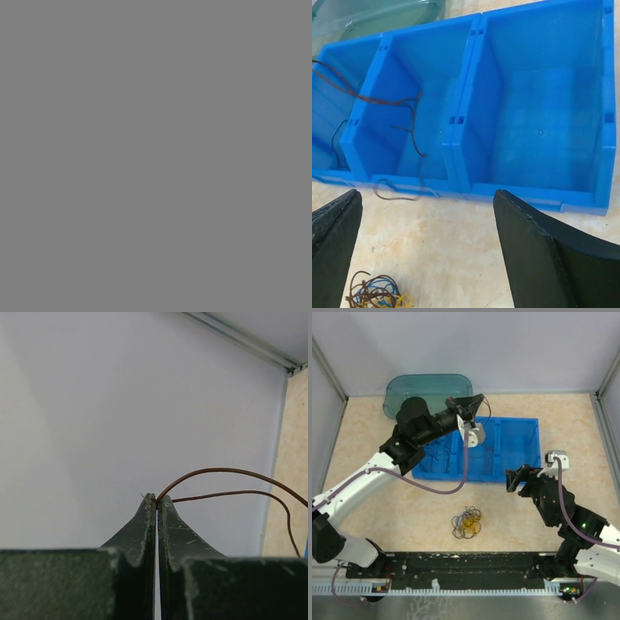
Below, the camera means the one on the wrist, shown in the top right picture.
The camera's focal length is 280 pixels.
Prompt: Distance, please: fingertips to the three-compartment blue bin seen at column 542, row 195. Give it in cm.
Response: 18.5

